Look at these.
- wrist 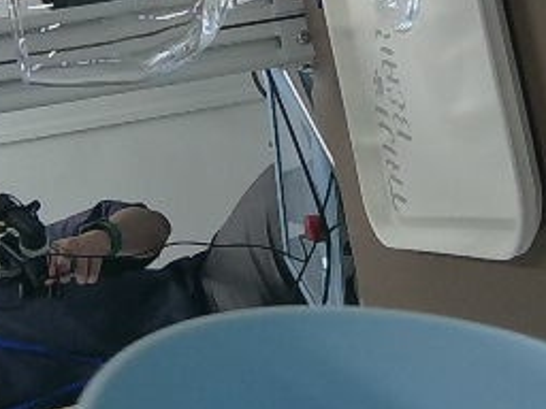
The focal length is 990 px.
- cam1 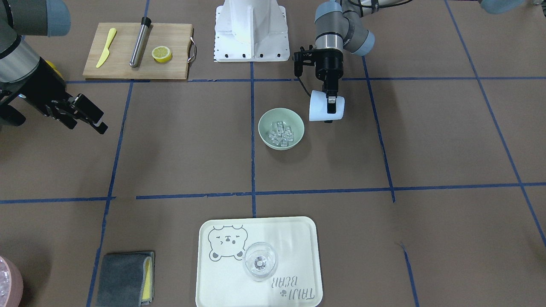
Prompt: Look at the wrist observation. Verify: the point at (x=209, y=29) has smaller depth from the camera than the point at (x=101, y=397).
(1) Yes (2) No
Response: (2) No

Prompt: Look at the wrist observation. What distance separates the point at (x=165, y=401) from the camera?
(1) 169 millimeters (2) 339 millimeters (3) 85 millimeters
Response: (1) 169 millimeters

